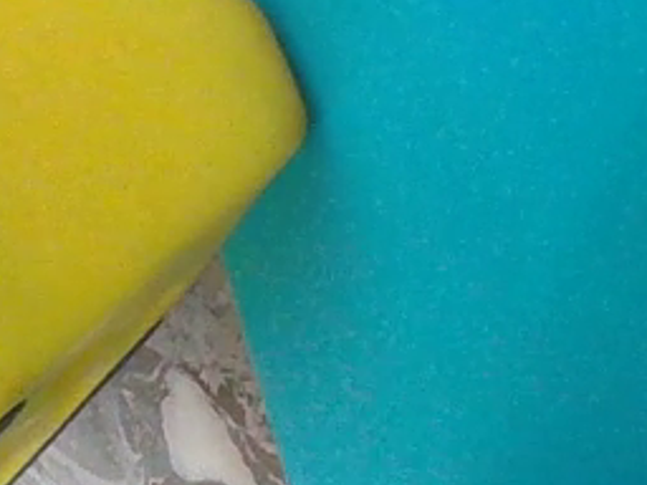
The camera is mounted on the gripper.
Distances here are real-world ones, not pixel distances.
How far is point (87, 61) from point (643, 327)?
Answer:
about 4.5 centimetres
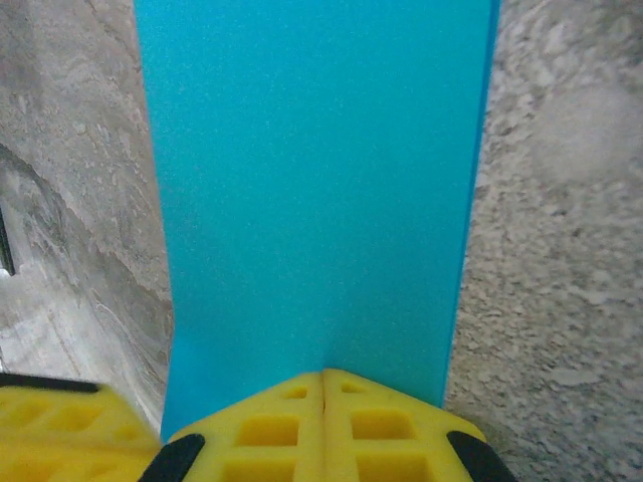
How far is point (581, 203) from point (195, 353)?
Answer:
about 12.4 centimetres
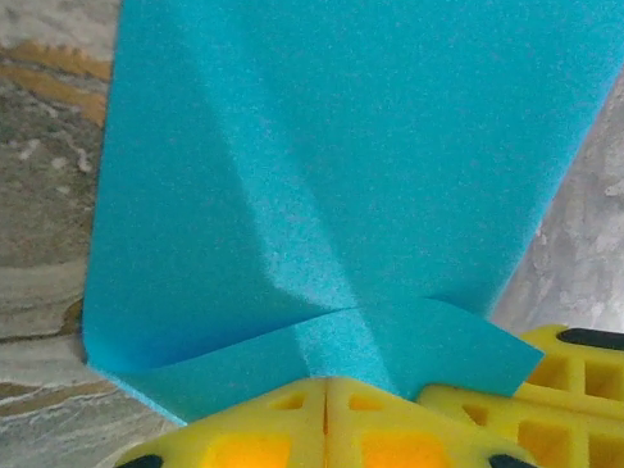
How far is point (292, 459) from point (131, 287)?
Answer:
about 3.0 centimetres
